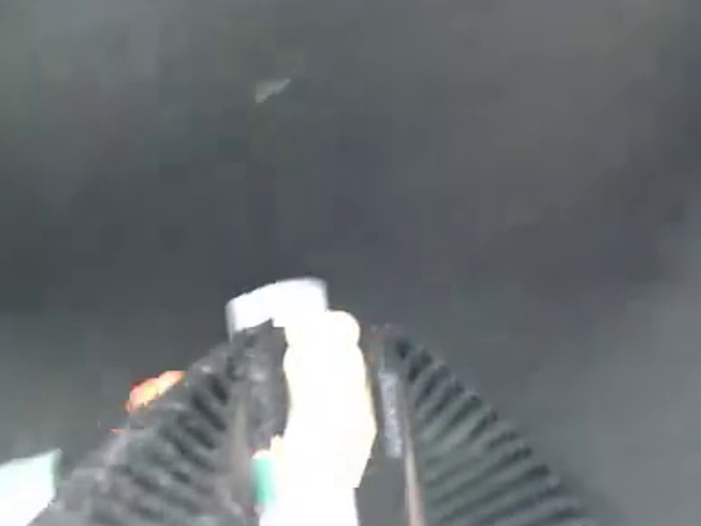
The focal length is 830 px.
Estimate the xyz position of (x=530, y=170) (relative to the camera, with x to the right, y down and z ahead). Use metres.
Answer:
(0.055, -0.028, 0.248)

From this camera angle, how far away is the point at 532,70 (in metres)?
0.243

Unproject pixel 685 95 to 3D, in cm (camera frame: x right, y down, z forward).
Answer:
(10.5, -5.2, 25.5)

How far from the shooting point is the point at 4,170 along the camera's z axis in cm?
21.8

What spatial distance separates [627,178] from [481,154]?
0.050 m

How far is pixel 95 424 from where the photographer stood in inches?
9.20

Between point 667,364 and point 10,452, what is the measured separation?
0.661 feet

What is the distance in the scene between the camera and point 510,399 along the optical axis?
0.851 ft

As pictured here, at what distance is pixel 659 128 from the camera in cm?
25.5

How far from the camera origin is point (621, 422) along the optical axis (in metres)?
0.270

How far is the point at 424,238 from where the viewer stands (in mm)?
245

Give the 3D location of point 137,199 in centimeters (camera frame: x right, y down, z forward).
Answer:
(-5.8, -1.7, 22.6)

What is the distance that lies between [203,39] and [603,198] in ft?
0.423

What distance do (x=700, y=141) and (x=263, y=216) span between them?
14.1 cm

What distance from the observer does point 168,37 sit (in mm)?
219

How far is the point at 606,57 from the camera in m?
0.248

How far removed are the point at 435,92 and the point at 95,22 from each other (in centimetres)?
9.4

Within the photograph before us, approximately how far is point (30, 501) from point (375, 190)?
0.403 feet
